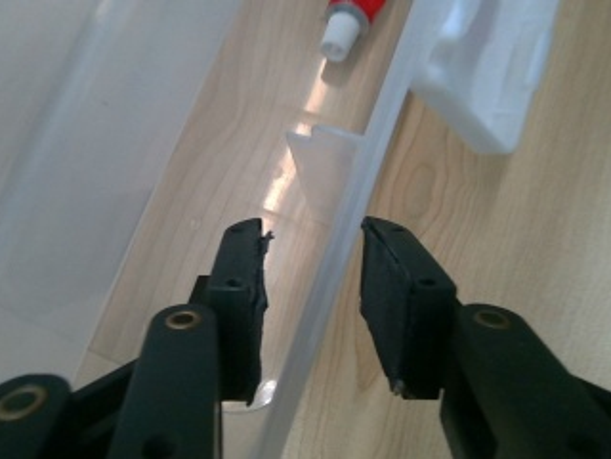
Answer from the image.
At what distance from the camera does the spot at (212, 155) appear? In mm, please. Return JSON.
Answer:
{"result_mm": 200}
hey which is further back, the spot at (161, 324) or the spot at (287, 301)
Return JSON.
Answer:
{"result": "spot at (287, 301)"}
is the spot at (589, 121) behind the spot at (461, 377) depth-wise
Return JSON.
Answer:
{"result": true}
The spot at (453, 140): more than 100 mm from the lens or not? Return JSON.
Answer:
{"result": true}
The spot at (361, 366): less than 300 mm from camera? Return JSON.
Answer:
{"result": true}
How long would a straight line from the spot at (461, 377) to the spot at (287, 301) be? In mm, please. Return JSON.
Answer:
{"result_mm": 118}
